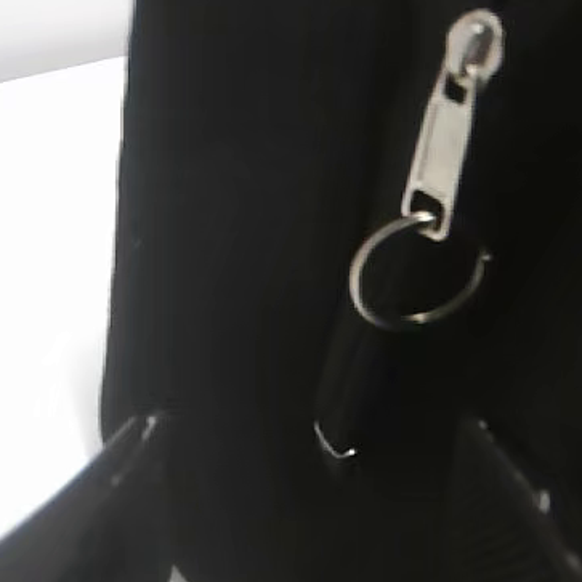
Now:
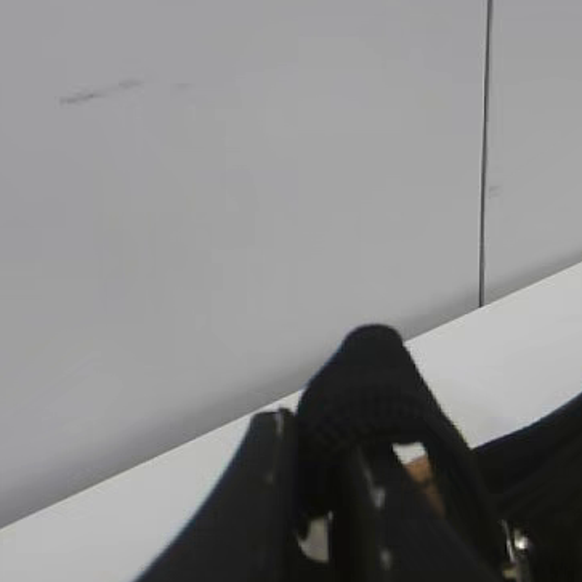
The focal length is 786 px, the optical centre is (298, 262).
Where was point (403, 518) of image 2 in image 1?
on the gripper
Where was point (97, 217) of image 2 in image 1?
out of view
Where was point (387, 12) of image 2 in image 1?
out of view
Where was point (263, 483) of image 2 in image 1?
on the gripper
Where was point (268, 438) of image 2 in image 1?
on the gripper
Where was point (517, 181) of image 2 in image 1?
out of view
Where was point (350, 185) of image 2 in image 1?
out of view
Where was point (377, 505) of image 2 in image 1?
on the gripper
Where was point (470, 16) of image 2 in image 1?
out of view
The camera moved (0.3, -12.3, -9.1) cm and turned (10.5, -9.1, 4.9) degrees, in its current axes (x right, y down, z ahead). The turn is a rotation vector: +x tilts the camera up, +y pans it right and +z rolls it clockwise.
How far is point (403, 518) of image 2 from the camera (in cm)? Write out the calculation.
Same point in image 1: it moves with the camera, so can't triangulate
Depth ≈ 8.7 cm
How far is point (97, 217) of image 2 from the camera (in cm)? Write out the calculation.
Same point in image 1: out of view, so can't triangulate
Depth ≈ 42.0 cm
